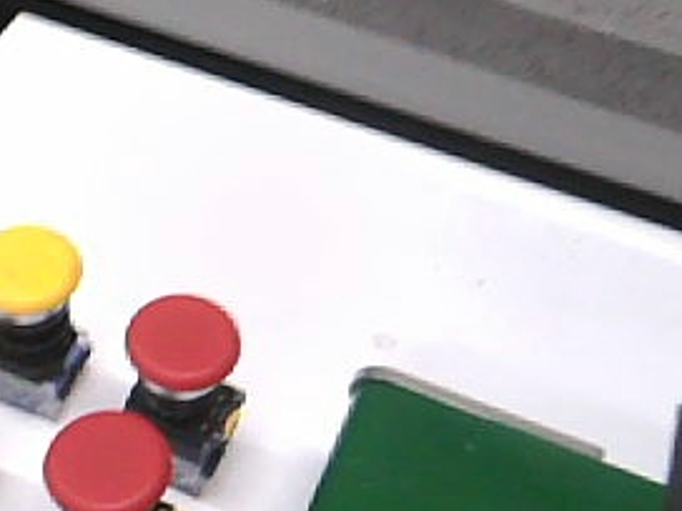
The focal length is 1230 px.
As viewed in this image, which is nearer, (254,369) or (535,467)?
(535,467)

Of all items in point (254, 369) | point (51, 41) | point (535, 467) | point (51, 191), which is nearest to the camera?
point (535, 467)

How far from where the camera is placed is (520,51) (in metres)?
0.52

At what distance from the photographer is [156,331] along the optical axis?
0.39 metres

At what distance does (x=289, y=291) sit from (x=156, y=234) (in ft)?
0.20

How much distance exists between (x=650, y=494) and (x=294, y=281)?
0.18 meters

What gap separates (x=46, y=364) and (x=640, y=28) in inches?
10.43

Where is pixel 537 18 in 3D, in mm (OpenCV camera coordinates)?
(79, -95, 499)

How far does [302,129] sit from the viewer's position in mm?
569

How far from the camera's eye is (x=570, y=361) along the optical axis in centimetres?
50.4

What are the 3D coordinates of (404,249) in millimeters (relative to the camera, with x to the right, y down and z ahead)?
(27, -3, 530)

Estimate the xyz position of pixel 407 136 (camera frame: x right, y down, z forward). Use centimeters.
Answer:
(3.1, -5.6, 57.9)

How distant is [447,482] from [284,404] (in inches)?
4.08

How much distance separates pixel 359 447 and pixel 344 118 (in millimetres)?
231

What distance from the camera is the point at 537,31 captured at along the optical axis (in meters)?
0.50

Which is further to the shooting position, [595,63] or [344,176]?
[344,176]

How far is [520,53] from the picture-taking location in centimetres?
51.6

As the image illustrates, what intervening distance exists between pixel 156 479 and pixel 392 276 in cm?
18.6

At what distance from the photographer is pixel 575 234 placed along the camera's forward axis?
55.0cm

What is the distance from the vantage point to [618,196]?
1.857 feet

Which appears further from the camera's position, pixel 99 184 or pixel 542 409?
pixel 99 184

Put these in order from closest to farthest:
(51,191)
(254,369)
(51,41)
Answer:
(254,369) < (51,191) < (51,41)

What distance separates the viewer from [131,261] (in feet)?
1.65
